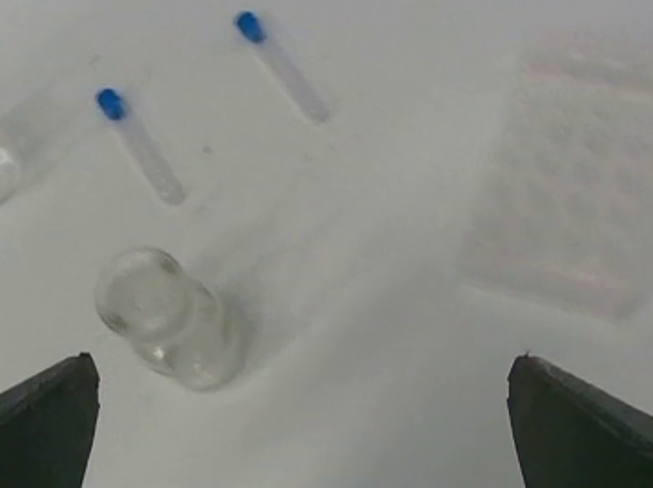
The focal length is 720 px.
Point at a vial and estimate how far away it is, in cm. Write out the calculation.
Pixel: (176, 323)
Opposite edges: (140, 358), (201, 285)
Span in the image = sqrt((201 - 140)^2 + (358 - 285)^2) = 95 px
Real span: about 4.0 cm
Distance = focal length * real span / span in the image = 720 * 4.0 / 95 = 30.3 cm
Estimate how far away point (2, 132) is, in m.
0.436
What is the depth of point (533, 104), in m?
0.382
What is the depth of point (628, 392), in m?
0.326
